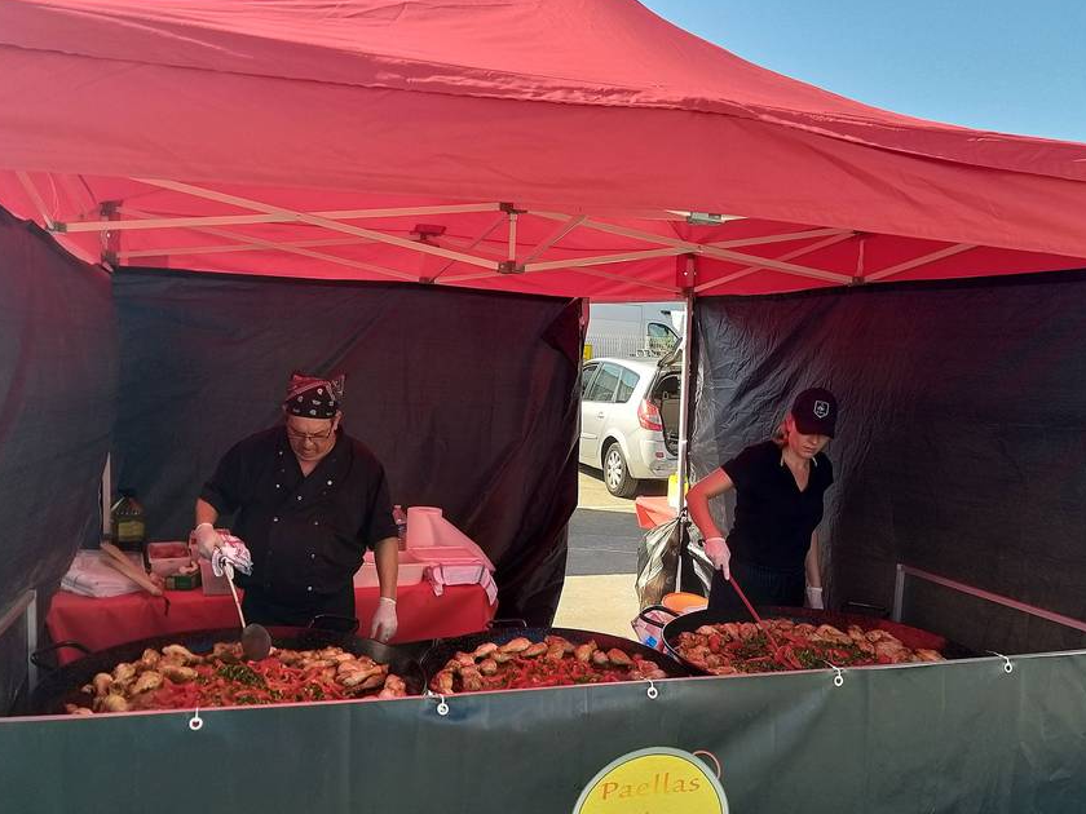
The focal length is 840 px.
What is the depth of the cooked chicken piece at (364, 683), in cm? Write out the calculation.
Edge pixels: (347, 689), (386, 674)
True span ≈ 12.9 cm
Span in pixels = √((386 - 347)² + (689 - 674)²) = 42 px
Distance = focal length × true span / span in pixels = 840 × 12.9 / 42 = 258.0 cm
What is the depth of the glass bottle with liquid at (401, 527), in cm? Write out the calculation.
Edge pixels: (400, 505), (403, 550)
True span ≈ 25.6 cm
Span in pixels = √((403 - 400)² + (550 - 505)²) = 45 px
Distance = focal length × true span / span in pixels = 840 × 25.6 / 45 = 477.9 cm
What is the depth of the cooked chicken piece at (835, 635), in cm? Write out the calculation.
Edge pixels: (813, 634), (853, 641)
True span ≈ 15.6 cm
Span in pixels = √((853 - 813)² + (641 - 634)²) = 41 px
Distance = focal length × true span / span in pixels = 840 × 15.6 / 41 = 319.6 cm
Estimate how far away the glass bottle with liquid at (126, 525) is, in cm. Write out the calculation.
Edge pixels: (127, 489), (130, 552)
True span ≈ 32.3 cm
Span in pixels = √((130 - 127)² + (552 - 489)²) = 63 px
Distance = focal length × true span / span in pixels = 840 × 32.3 / 63 = 430.7 cm
